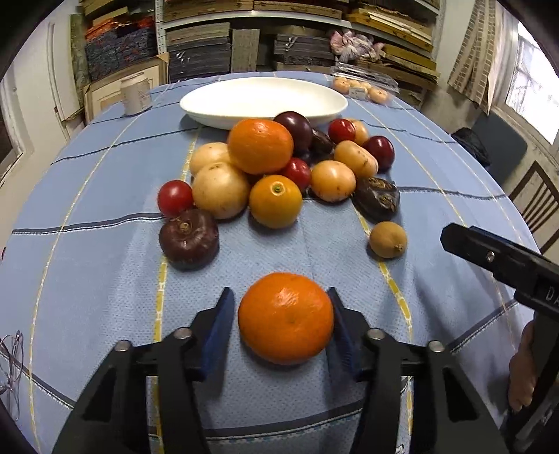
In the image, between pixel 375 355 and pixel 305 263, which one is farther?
pixel 305 263

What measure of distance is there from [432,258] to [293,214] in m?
0.128

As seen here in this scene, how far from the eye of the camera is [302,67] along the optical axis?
40.64 inches

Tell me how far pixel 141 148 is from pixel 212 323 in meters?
0.267

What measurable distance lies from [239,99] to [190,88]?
223 millimetres

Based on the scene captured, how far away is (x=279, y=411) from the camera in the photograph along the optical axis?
0.285ft

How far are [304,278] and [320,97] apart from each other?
35.1 centimetres

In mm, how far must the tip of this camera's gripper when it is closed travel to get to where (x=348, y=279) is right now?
48

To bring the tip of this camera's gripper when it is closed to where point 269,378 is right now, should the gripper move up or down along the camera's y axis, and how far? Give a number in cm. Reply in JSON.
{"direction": "down", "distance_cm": 4.2}

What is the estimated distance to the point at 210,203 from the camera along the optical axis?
0.470ft

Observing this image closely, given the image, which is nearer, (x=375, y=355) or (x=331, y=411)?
(x=375, y=355)

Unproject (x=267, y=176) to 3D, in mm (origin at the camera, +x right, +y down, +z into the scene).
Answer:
(-9, -43, 146)

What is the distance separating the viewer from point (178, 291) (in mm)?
126

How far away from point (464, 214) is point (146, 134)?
0.460 metres

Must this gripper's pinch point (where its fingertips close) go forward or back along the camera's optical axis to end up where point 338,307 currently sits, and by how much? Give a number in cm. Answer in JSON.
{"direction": "back", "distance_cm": 3.3}

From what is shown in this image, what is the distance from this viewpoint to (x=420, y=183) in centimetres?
21.8

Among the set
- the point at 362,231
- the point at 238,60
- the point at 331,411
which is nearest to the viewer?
the point at 331,411

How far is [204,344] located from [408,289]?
0.139 meters

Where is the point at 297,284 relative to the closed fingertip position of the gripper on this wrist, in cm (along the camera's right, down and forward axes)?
(0.8, -1.4, -3.5)

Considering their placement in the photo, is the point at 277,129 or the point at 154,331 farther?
the point at 277,129

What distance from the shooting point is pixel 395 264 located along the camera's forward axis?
0.485 feet

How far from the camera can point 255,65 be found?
102.6cm

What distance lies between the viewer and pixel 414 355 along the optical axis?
0.063 metres

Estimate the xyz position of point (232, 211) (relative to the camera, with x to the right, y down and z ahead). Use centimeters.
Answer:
(-3.5, -1.9, 15.2)

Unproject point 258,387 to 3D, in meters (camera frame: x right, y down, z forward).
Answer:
(-0.012, 0.081, 0.096)

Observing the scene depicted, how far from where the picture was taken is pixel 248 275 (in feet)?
0.452

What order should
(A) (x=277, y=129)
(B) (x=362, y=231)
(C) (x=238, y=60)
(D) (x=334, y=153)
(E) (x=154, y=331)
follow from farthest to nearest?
(C) (x=238, y=60)
(D) (x=334, y=153)
(B) (x=362, y=231)
(A) (x=277, y=129)
(E) (x=154, y=331)
